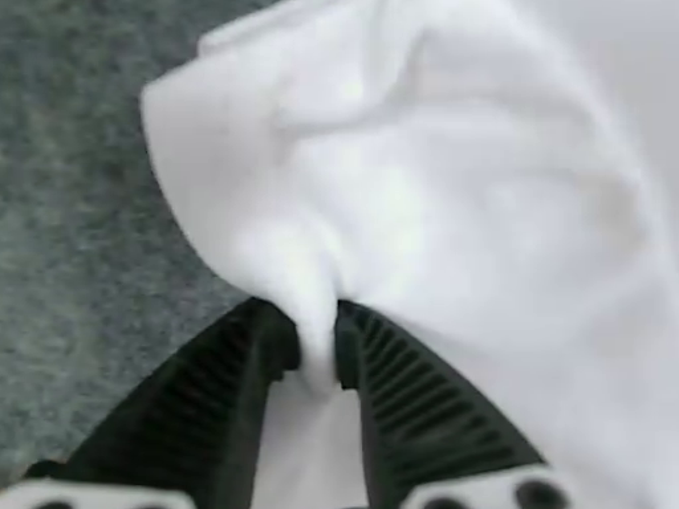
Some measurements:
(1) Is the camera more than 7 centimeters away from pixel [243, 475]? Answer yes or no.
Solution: yes
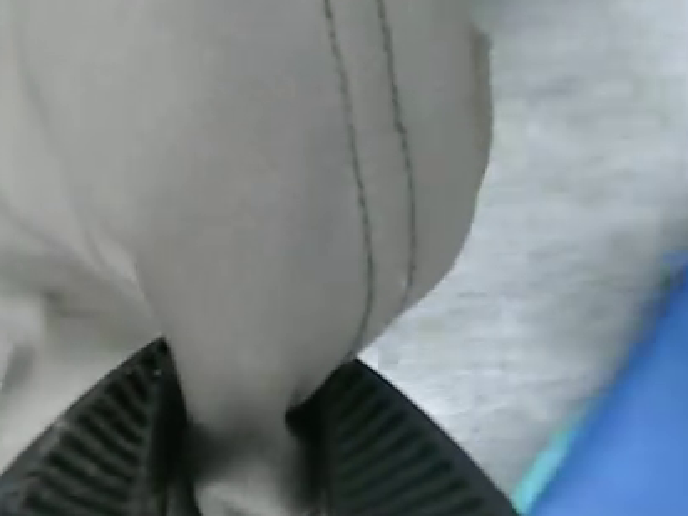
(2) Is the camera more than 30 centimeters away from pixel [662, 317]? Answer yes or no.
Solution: no
